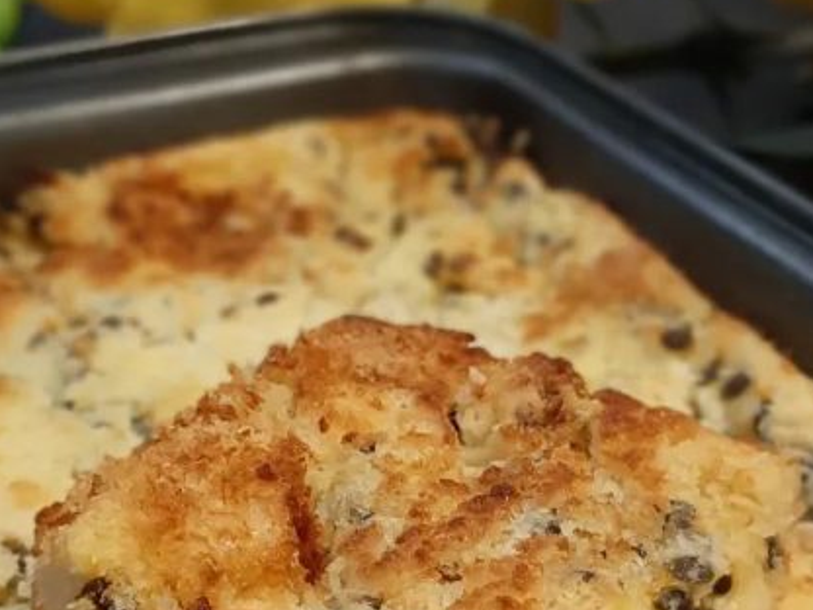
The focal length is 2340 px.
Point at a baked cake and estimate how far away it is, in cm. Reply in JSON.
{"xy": [417, 601], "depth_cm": 33.0}
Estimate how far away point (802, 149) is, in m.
0.463
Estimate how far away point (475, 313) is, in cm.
40.9
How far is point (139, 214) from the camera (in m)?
0.425
